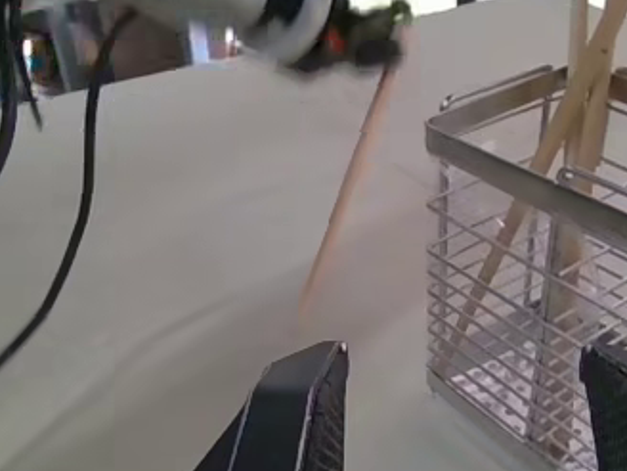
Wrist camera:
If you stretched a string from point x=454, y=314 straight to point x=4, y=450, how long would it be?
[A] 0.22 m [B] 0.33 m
A

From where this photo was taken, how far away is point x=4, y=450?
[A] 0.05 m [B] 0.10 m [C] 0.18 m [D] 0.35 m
D

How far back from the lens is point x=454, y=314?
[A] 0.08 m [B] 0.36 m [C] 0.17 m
B

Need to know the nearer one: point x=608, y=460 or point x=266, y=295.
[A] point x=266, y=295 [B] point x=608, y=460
B

